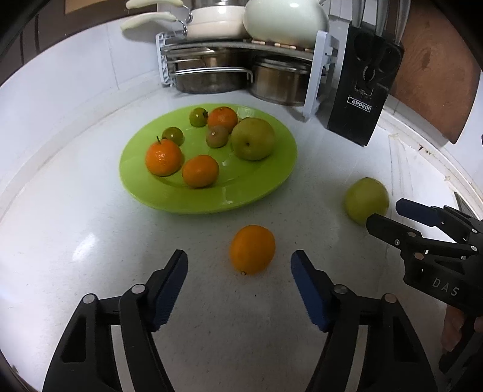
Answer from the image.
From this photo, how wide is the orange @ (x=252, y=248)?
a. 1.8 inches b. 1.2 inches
b

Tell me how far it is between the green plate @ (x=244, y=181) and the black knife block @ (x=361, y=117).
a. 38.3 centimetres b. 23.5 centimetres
b

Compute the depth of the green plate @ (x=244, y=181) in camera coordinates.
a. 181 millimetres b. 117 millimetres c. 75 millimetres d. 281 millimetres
a

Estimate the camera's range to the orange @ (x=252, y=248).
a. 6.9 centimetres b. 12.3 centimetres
b

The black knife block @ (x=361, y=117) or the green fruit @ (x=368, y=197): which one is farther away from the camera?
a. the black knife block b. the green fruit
a

